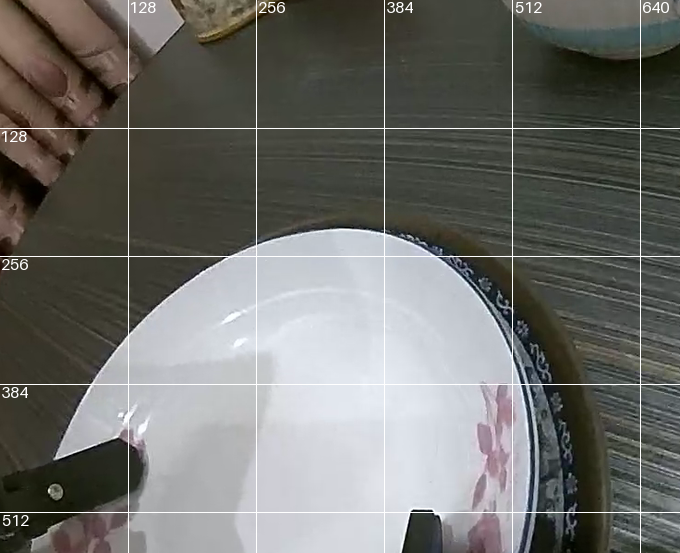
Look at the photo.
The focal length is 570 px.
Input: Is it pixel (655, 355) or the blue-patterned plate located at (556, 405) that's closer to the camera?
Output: the blue-patterned plate located at (556, 405)
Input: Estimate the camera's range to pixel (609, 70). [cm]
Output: 22.0 cm
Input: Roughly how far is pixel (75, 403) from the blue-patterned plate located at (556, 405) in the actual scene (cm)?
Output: 26.2 cm
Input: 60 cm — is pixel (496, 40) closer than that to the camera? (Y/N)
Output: Y
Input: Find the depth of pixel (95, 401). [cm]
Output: 20.2 cm
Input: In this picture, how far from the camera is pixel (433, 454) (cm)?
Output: 14.2 cm
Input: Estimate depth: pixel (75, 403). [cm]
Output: 28.8 cm
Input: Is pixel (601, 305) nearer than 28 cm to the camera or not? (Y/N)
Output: Y
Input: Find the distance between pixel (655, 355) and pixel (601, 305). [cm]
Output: 2.4 cm
